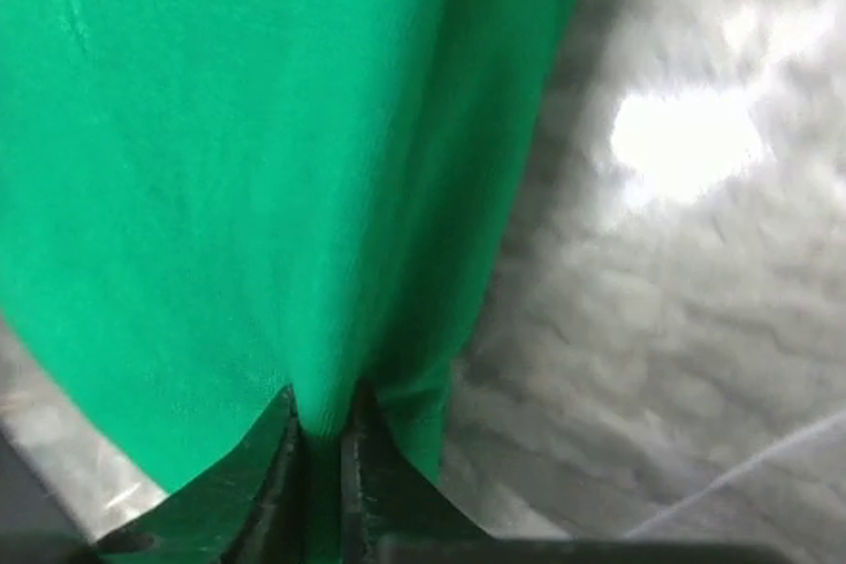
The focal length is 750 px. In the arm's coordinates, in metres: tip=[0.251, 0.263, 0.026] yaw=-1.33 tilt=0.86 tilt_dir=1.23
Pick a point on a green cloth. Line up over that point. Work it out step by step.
Green cloth: at (244, 80)
Spot straight below the gripper: (380, 375)
Offset right in the picture ≈ -0.022 m
Offset up in the picture ≈ 0.060 m
Picture right, in the arm's axes = (cos(yaw), sin(yaw)) = (cos(-1.33), sin(-1.33)) = (0.238, -0.971)
Picture up, in the arm's axes = (-sin(yaw), cos(yaw)) = (0.971, 0.238)
Move = offset right × picture right + offset up × picture up = -0.022 × (0.238, -0.971) + 0.060 × (0.971, 0.238) = (0.053, 0.036) m
Target = tip + move = (0.251, 0.263) + (0.053, 0.036) = (0.304, 0.299) m
Length of the move = √(0.053² + 0.036²) = 0.064 m
Lined up already (within 0.02 m)? 0.064 ≥ 0.02, so no
